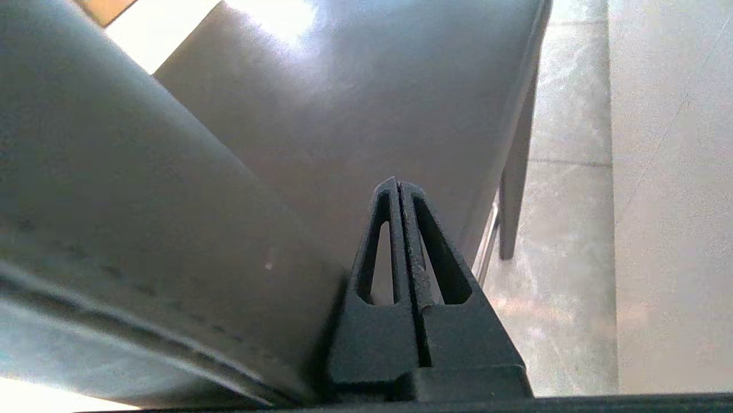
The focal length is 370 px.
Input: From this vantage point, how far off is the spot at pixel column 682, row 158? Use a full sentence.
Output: Relative to the camera, the spot at pixel column 682, row 158 sits at a depth of 0.472 m.
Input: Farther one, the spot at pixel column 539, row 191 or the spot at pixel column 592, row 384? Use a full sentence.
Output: In terms of distance to the camera, between the spot at pixel column 539, row 191 and the spot at pixel column 592, row 384 the larger belongs to the spot at pixel column 539, row 191.
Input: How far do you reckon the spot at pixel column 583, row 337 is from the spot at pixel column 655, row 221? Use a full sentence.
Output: Taking depth into account, the spot at pixel column 583, row 337 and the spot at pixel column 655, row 221 are 0.249 m apart.
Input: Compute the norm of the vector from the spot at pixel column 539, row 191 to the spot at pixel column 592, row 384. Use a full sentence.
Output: The spot at pixel column 539, row 191 and the spot at pixel column 592, row 384 sit about 0.399 m from each other.
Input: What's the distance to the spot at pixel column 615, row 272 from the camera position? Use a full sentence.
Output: The depth of the spot at pixel column 615, row 272 is 0.696 m.
